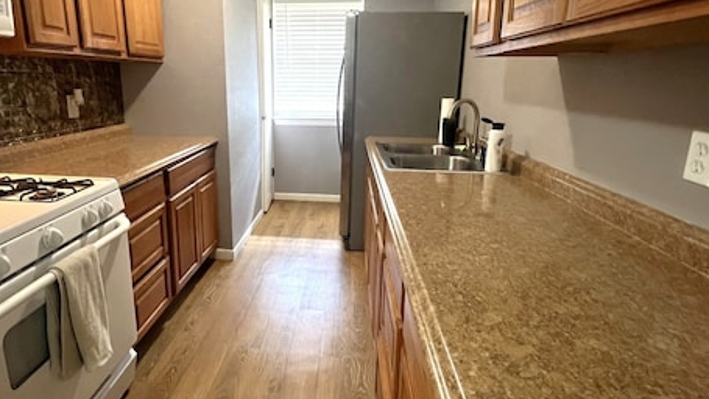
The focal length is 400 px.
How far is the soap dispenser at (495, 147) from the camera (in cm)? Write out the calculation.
Edge pixels: (496, 122), (491, 173)
Actual size ≈ 22.2 cm
Apparent size = √((496 - 491)² + (173 - 122)²) = 51 px
Depth = focal length · actual size / apparent size = 400 · 22.2 / 51 = 174.1 cm
